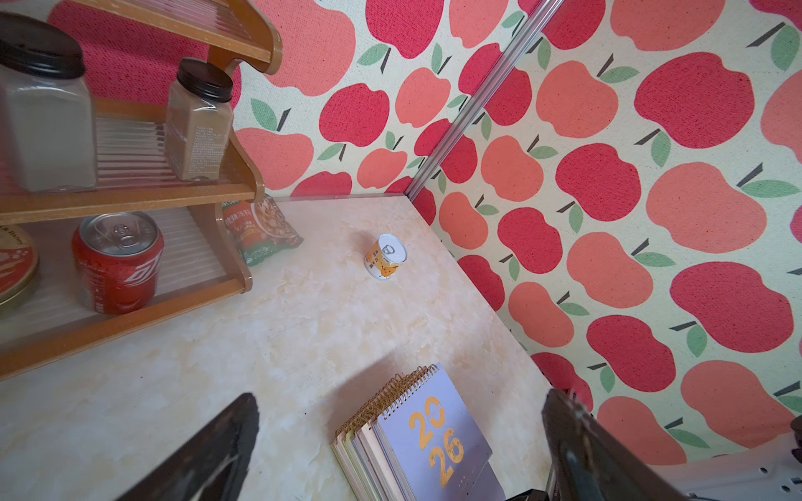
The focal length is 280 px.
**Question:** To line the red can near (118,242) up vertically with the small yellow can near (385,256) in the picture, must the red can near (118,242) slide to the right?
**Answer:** Yes.

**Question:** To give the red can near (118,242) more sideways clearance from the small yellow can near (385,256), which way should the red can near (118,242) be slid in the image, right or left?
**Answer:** Left.

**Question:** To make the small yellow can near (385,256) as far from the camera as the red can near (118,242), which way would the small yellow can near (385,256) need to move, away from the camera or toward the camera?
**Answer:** Toward the camera.

